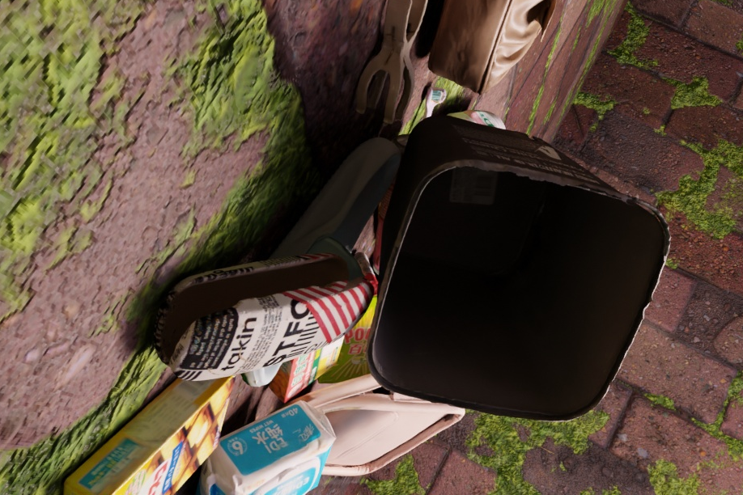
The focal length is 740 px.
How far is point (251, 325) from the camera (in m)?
0.469
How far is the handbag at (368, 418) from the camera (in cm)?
85.4
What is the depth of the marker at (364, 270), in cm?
77.1
